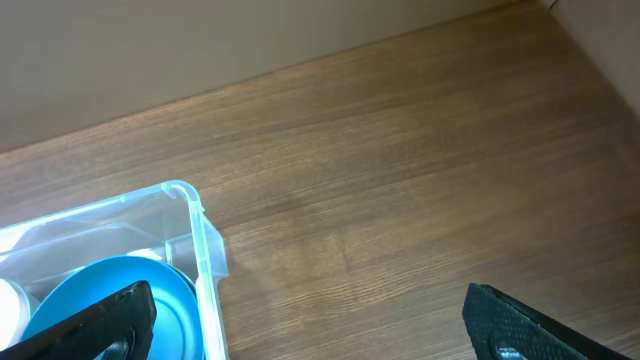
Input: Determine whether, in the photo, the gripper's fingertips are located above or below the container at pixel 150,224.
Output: The gripper's fingertips appear below the container at pixel 150,224 in the photo.
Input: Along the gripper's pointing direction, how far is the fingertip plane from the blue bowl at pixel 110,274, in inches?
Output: 8.6 in or so.
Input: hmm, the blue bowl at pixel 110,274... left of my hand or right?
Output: left
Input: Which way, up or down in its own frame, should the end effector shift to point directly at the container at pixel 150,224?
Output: It's down in the gripper's frame.
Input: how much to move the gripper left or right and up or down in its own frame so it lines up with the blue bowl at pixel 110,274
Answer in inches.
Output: The gripper should go 9.4 in to the left and 7.2 in down.
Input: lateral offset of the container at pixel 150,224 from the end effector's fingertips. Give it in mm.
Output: Just about 194 mm to the left.
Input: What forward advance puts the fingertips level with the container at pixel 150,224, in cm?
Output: 24.4 cm ahead.
